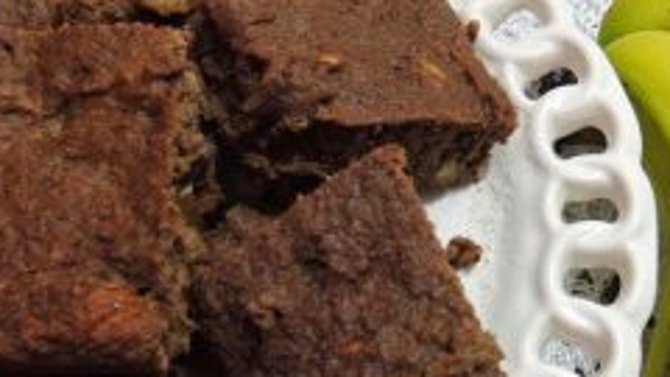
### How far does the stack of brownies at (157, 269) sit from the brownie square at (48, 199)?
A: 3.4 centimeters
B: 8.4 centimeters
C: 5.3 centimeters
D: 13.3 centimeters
A

